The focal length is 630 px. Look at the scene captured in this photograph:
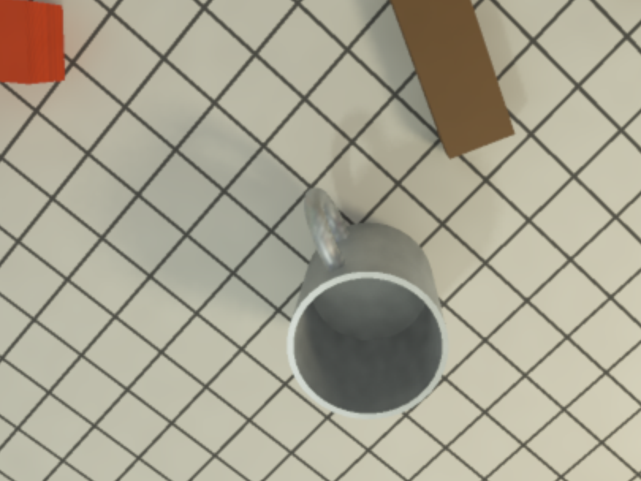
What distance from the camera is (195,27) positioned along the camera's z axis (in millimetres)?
356

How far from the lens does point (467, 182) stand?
368 mm

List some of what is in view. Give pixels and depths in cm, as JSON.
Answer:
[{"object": "mug", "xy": [364, 321], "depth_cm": 39.5}, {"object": "block", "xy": [448, 51], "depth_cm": 32.4}]

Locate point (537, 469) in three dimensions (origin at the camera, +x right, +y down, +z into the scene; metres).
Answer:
(0.146, 0.154, 0.420)

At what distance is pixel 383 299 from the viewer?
0.389 m

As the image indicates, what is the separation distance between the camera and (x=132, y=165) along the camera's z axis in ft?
1.253

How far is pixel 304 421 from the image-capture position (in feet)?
1.389

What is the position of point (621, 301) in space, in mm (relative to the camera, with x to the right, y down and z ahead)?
(187, 38, 381)

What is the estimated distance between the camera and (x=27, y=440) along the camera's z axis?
0.444m

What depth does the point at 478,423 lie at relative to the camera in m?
0.414

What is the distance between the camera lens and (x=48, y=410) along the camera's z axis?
43.6 centimetres
